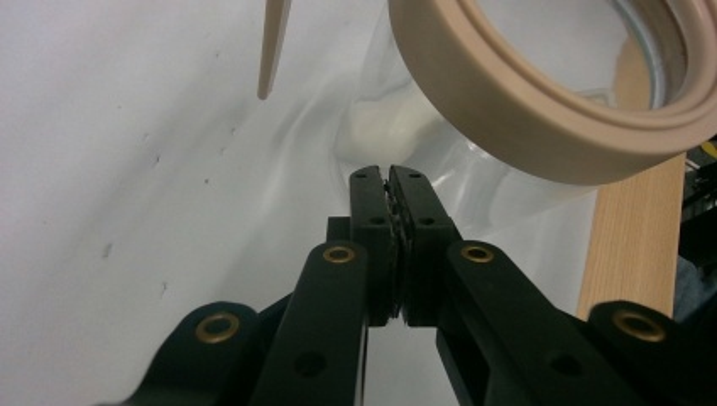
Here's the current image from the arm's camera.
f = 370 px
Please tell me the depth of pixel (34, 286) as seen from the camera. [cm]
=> Approximately 11.4 cm
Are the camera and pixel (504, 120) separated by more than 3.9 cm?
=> Yes
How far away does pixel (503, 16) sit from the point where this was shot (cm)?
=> Approximately 21.7 cm
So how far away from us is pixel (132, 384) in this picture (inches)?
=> Approximately 4.4 in
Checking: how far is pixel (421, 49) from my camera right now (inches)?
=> Approximately 2.9 in
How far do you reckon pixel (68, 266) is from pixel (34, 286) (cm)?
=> Approximately 1.0 cm
